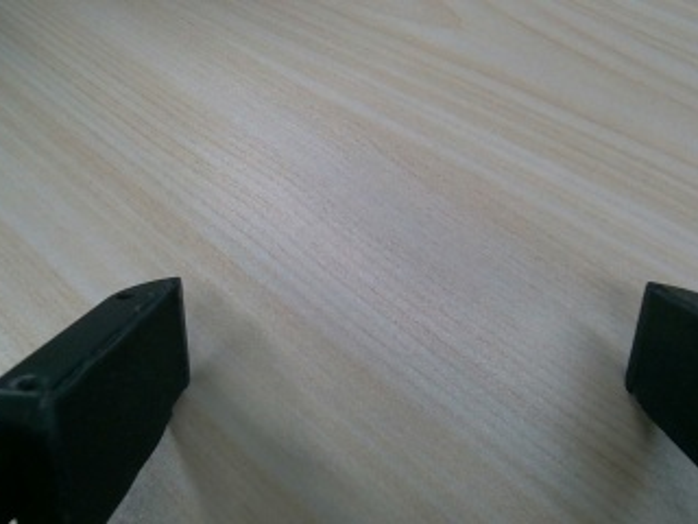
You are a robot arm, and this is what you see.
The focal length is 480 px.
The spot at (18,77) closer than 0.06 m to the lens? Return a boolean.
False
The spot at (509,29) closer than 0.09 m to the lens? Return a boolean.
False
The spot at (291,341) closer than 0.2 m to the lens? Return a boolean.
True
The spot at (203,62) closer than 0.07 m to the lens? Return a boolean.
False
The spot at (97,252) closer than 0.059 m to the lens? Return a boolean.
False
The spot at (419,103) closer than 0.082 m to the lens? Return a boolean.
False
